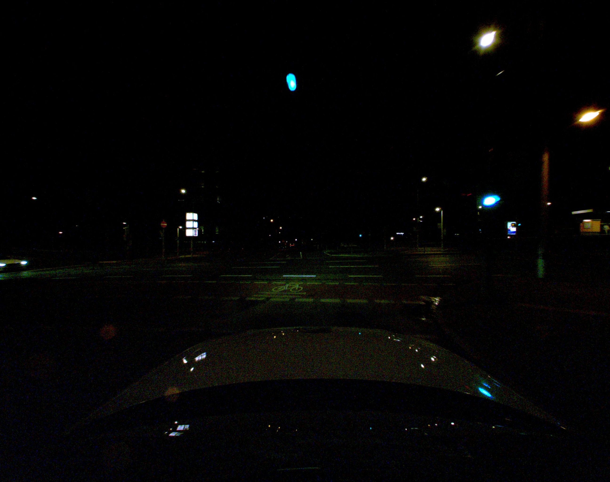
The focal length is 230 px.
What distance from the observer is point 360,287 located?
7670 mm

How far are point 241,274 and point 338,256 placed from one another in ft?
37.1

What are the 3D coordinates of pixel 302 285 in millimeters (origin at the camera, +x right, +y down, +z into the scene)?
(-250, 1609, 8058)

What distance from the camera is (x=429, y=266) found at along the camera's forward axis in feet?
42.6

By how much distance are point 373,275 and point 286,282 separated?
13.2ft

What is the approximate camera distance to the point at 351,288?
7.53 metres

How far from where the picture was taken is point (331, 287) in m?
7.66

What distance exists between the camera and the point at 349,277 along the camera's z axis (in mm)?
9831

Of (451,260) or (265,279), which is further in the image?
(451,260)

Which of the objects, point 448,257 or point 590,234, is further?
point 590,234

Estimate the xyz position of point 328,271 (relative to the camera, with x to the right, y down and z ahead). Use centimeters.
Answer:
(98, 163, 1190)

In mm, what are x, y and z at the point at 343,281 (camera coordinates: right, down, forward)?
(1355, 1610, 8996)

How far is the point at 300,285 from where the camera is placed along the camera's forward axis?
8152mm

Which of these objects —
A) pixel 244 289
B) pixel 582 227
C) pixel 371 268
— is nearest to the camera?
pixel 244 289

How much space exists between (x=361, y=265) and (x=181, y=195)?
57.3 m

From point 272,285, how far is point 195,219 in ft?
60.6

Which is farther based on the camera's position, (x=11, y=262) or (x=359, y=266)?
(x=11, y=262)

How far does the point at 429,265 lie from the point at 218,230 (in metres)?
60.5

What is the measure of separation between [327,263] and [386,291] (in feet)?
28.2

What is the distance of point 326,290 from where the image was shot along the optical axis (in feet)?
24.0

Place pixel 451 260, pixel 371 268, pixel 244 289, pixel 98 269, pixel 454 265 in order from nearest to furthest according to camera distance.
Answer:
pixel 244 289, pixel 371 268, pixel 454 265, pixel 451 260, pixel 98 269

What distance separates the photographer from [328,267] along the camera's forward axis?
1334 cm

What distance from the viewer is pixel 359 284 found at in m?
8.07
